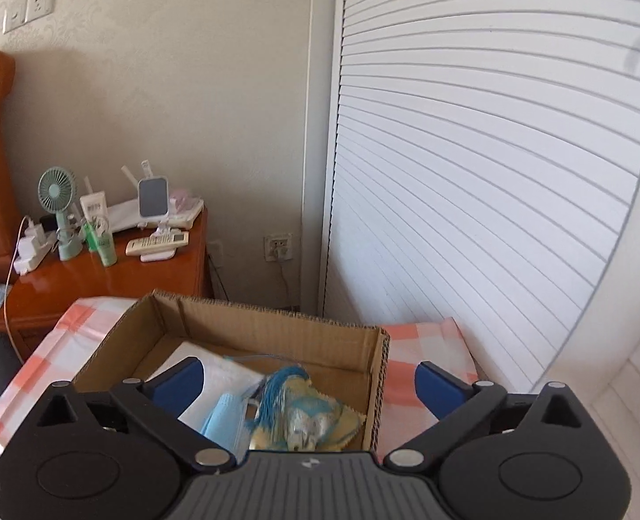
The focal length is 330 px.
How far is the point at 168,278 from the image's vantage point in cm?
56.0

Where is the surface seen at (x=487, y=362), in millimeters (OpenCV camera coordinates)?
(199, 118, 342)

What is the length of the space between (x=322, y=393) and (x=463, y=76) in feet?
1.276

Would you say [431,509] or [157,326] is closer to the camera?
[431,509]

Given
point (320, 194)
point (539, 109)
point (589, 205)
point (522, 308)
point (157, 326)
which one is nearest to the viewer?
point (589, 205)

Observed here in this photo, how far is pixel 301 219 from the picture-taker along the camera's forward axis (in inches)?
38.21

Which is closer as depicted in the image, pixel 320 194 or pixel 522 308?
pixel 522 308

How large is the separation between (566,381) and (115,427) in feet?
0.921

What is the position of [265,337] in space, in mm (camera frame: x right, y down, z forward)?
(-55, 76, 320)

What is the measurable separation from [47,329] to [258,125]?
0.679 m

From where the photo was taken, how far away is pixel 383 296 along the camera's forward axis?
63.1cm

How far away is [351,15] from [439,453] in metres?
0.797

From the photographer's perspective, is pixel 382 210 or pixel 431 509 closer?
pixel 431 509

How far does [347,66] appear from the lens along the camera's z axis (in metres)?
0.659

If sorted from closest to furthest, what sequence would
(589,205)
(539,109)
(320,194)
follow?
(589,205)
(539,109)
(320,194)

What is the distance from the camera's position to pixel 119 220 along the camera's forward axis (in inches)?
26.68

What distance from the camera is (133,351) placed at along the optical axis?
29.5 centimetres

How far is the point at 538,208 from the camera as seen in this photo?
0.849 feet

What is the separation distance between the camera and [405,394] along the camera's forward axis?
30.7 centimetres

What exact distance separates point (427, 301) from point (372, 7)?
0.549 metres

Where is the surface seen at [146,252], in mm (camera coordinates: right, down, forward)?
(-349, -21, 604)

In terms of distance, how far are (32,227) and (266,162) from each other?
0.636m

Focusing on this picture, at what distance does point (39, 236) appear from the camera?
0.571 m
